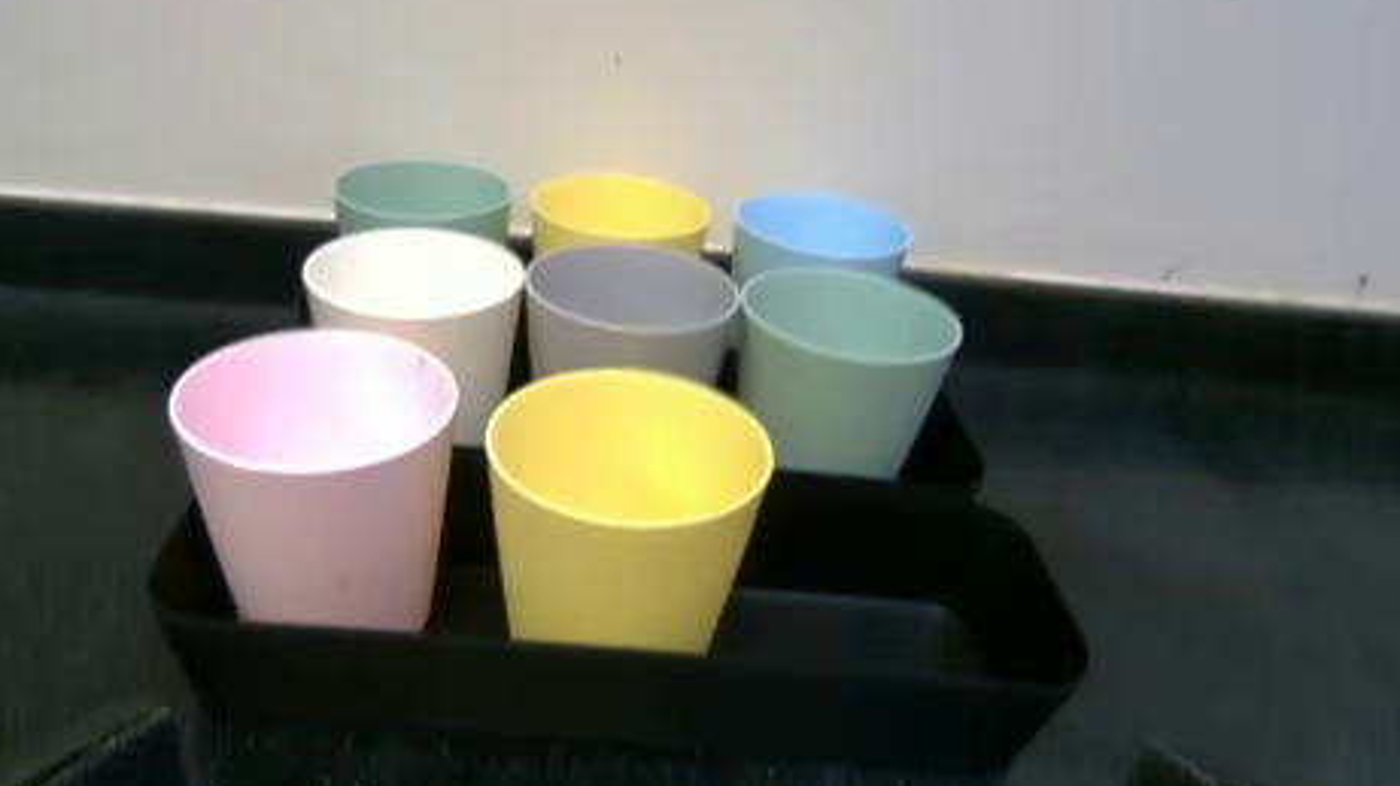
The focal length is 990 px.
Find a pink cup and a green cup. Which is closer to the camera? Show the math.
Pink cup: at (323, 477), depth ≈ 24.1 cm
Green cup: at (848, 365), depth ≈ 30.6 cm
Compare the depths: 24.1 < 30.6
Answer: pink cup
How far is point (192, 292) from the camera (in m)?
0.480
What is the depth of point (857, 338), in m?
0.368
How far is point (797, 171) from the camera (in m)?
0.452
